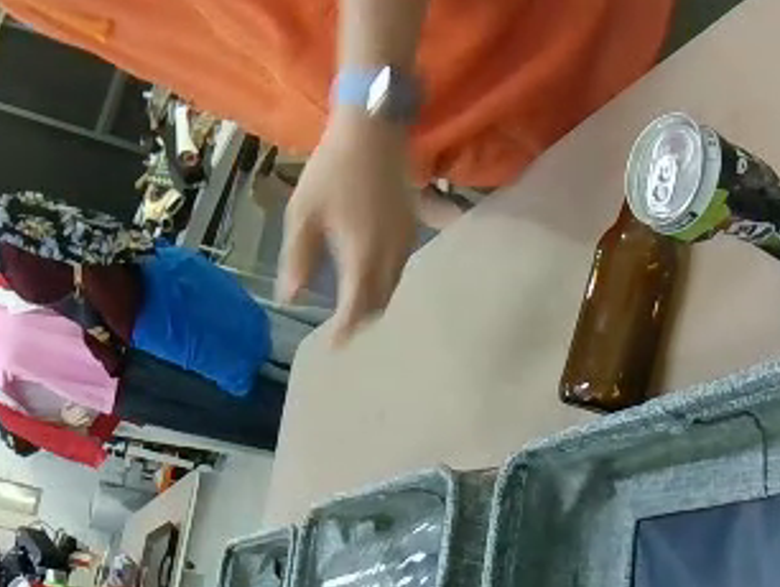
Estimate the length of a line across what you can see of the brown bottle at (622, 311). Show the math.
True size ≈ 5.6 cm
Edge pixels: (581, 300), (665, 323)
Apparent size = √((665 - 581)² + (323 - 300)²) = 87 px
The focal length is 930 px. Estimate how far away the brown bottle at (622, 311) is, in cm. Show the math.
Depth = focal length × true size / apparent size = 930 × 5.6 / 87 = 59.9 cm
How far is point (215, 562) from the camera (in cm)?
240.4
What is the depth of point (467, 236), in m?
0.903
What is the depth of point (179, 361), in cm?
245.5
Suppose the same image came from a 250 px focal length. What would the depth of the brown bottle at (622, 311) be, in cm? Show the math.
Depth = focal length × true size / apparent size = 250 × 5.6 / 87 = 16.1 cm
